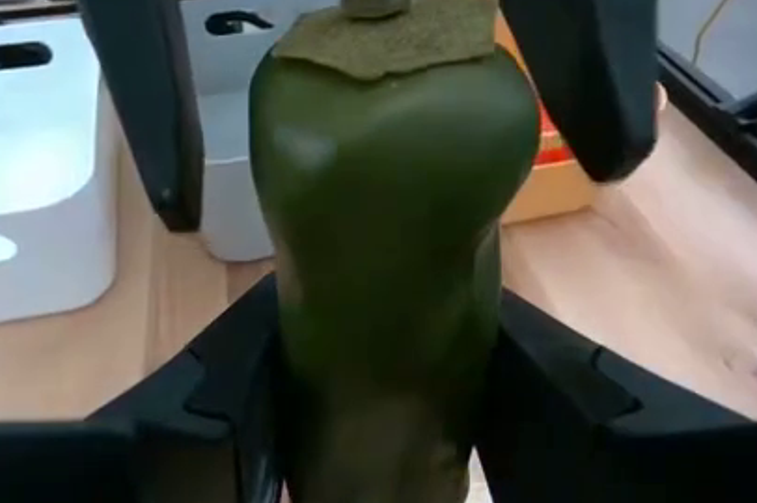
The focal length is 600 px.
| Euclidean distance to the dark green pepper at (392, 151) from fingertips | 52mm |
